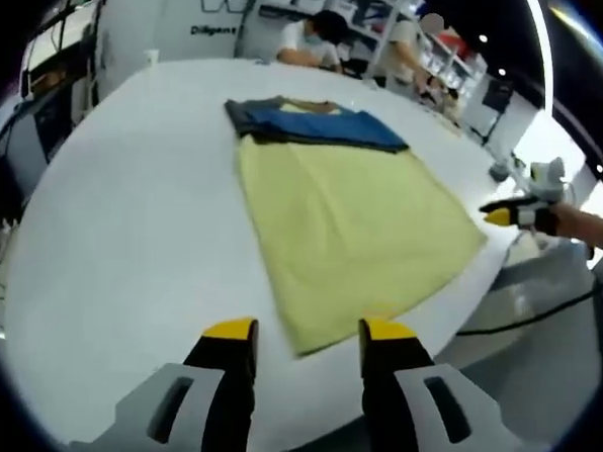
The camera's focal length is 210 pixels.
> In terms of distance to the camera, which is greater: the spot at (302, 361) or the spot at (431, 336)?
spot at (431, 336)
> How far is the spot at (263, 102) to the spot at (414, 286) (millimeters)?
397
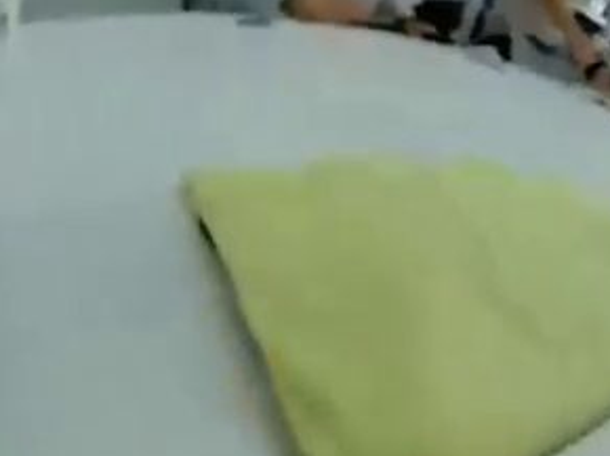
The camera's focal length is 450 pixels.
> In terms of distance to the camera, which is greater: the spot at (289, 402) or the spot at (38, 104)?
spot at (38, 104)
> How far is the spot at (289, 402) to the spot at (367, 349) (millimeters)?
41
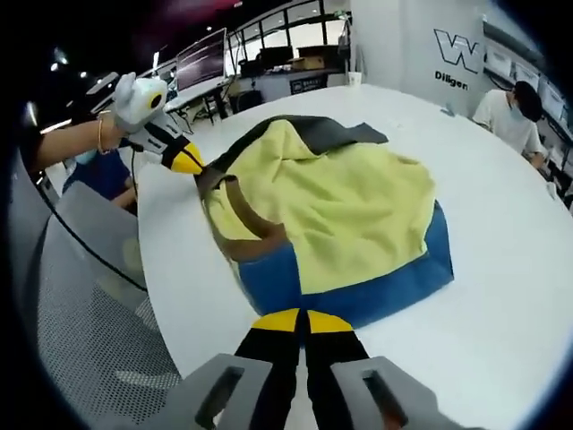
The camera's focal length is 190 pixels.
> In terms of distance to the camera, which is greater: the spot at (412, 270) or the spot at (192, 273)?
spot at (192, 273)
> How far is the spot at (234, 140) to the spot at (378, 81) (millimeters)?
2451
